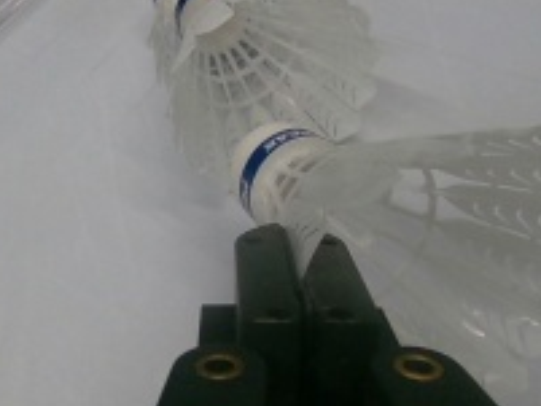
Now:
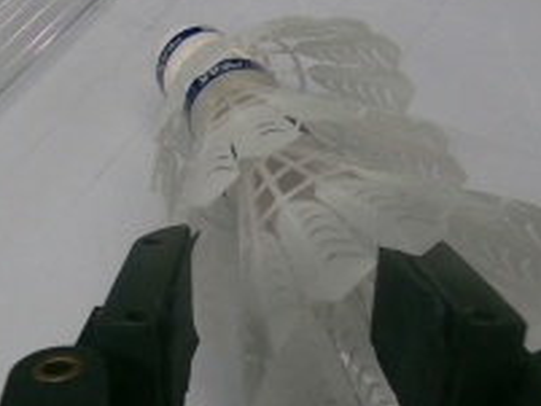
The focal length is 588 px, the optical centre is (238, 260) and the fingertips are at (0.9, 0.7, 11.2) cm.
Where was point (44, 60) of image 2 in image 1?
out of view
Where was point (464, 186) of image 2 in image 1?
[371, 66]
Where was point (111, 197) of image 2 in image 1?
[108, 82]
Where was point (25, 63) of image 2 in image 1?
out of view
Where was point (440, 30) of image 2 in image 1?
out of view
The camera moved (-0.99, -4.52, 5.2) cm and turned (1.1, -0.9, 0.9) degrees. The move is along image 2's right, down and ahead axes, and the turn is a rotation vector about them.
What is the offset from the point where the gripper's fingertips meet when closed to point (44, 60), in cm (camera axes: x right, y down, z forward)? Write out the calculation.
Match in image 1: out of view, so can't triangulate
Depth by eye ≈ 21.7 cm
Right of the camera = (x - centre x) × depth / focal length = (44 - 238) × 21.7 / 588 = -7.2 cm
Down from the camera = (y - centre y) × depth / focal length = (60 - 260) × 21.7 / 588 = -7.4 cm
Offset = (right, down, depth) - fingertips = (-7.2, -7.4, 21.7) - (0.9, 0.7, 11.2) = (-8.1, -8.1, 10.5) cm
Would closing now pinch that exact spot? no
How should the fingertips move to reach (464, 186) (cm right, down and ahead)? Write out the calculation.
Match in image 1: (371, 66)
Lens distortion: small
Corrected for the turn = (371, 66) rotated by (-1.1, 0.9, -0.9) degrees = (377, 76)
Shift in y = 76 - 186 = -110 px
Pixels from centre = 76 - 260 = -184 px
Depth = (focal length × move down - pixels from centre × move ahead) / shift = (588 × (-4.52) - (-184) × 5.2) / (-110) = (-2657.76 - (-956.8)) / (-110) = -1700.96 / (-110) = 15.5 cm
Right of the camera = (x - centre x) × depth / focal length = (464 - 238) × 15.5 / 588 = 6.0 cm
Down from the camera = (y - centre y) × depth / focal length = (186 - 260) × 15.5 / 588 = -2.0 cm
Offset = (right, down, depth) - fingertips = (6.0, -2.0, 15.5) - (0.9, 0.7, 11.2) = (5.1, -2.7, 4.3) cm
Would closing now pinch that exact spot? no
